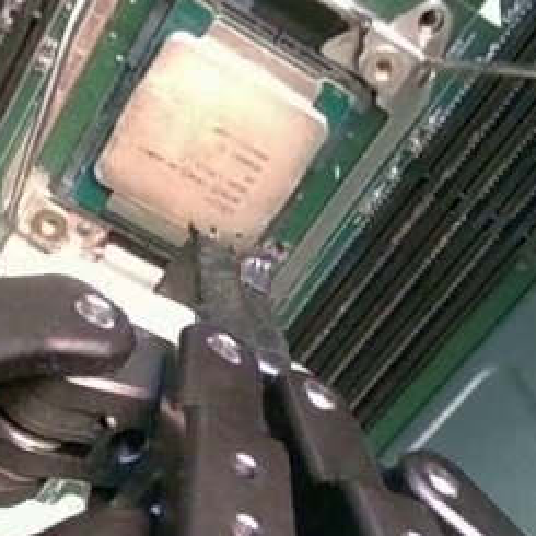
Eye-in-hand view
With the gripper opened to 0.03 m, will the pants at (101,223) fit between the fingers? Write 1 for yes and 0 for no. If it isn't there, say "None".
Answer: None
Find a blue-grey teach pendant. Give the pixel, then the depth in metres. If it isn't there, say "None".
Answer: None
